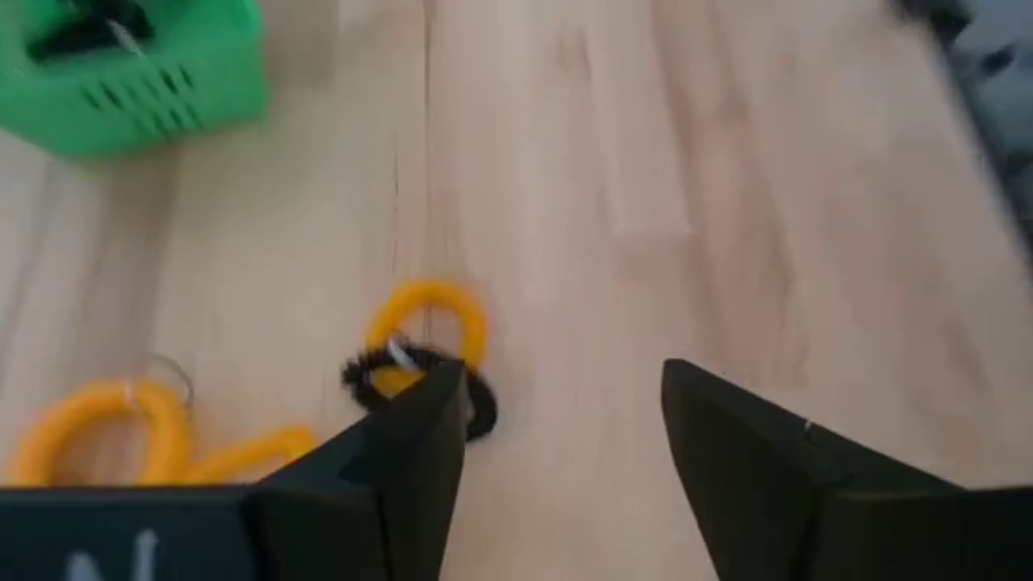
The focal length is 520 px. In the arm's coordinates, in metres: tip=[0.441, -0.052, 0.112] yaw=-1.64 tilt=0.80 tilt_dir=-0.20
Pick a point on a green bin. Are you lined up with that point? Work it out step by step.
Green bin: pixel (108, 102)
Going straight down, the gripper lands at: (509, 462)
Offset right in the picture ≈ -0.167 m
Offset up in the picture ≈ 0.130 m
Picture right, in the arm's axes = (cos(yaw), sin(yaw)) = (cos(-1.64), sin(-1.64)) = (-0.069, -0.998)
Picture up, in the arm's axes = (-sin(yaw), cos(yaw)) = (0.998, -0.069)
Move = offset right · picture right + offset up · picture up = -0.167 · (-0.069, -0.998) + 0.130 · (0.998, -0.069) = (0.141, 0.158) m
New position = tip + move = (0.441, -0.052) + (0.141, 0.158) = (0.582, 0.106) m
Distance to move = √(0.141² + 0.158²) = 0.212 m
Lined up (within 0.02 m)? 0.212 ≥ 0.02, so no
